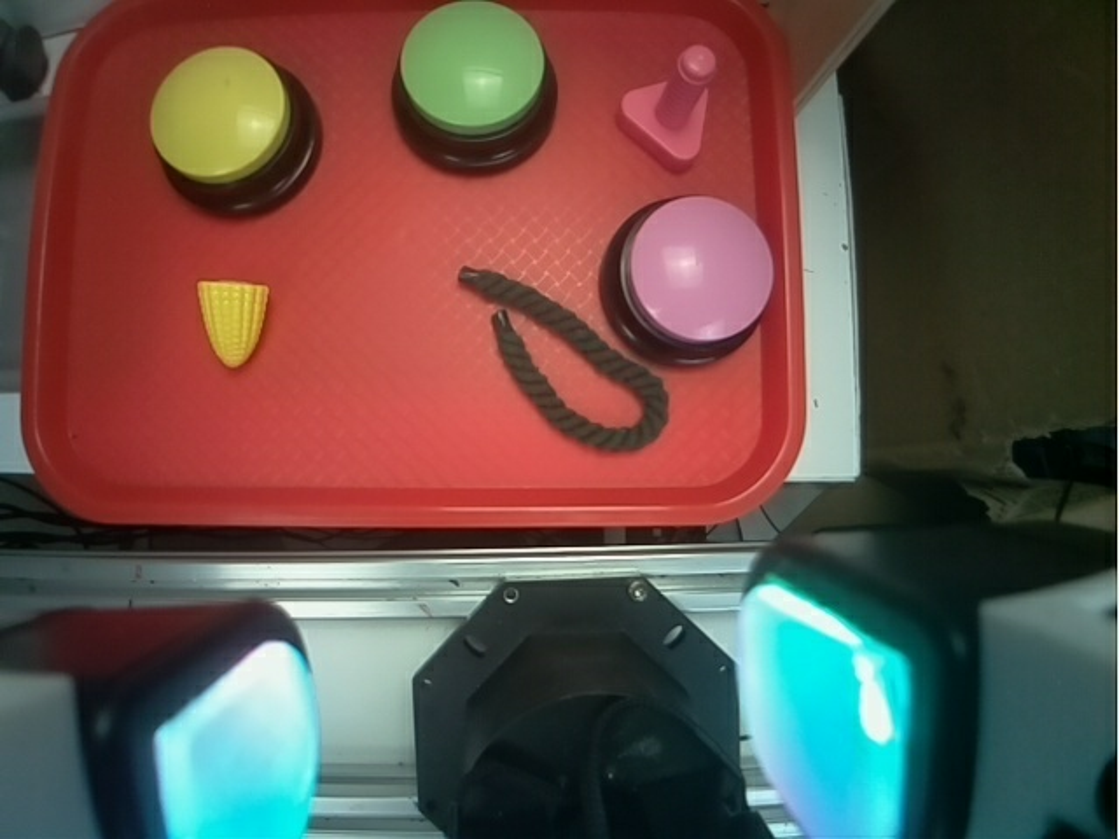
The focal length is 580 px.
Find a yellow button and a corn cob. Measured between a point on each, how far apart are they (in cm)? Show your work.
Yellow button: pixel (221, 114), depth ~ 27.0 cm
Corn cob: pixel (233, 322), depth ~ 28.4 cm
Offset across the image ~ 10.1 cm
Depth offset = 28.4 - 27.0 = 1.4 cm
Straight-line distance = sqrt(offset across the image**2 + depth offset**2) = sqrt(10.1**2 + 1.4**2) = 10.2 cm
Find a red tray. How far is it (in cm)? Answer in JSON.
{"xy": [439, 481], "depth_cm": 30.3}
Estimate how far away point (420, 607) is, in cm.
29.6
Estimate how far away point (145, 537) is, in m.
0.298
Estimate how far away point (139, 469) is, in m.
0.297
